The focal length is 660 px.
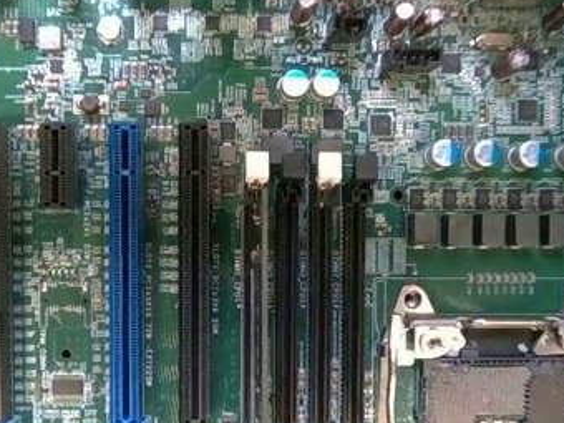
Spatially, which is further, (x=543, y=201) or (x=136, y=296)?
(x=543, y=201)

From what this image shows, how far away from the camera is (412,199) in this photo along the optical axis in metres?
0.21

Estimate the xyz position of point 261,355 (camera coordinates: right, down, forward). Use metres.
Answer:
(-0.007, 0.045, 0.199)

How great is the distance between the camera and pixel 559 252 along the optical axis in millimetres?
213

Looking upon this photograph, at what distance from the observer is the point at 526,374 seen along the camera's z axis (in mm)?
209

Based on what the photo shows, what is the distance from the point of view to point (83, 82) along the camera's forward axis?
19.8 cm

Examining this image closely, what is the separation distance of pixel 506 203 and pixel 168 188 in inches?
4.14

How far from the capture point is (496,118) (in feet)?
0.70

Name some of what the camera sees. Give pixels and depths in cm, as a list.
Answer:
- glossy green motherboard (87, 106): 19.7 cm

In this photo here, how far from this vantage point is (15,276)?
193 millimetres

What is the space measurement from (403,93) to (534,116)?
0.137 ft

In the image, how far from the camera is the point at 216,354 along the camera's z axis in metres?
0.20

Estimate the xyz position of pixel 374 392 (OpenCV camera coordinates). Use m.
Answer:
(0.028, 0.056, 0.203)

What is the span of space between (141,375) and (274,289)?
0.05 meters

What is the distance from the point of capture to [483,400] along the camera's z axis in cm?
20.6

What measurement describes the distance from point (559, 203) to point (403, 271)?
54mm
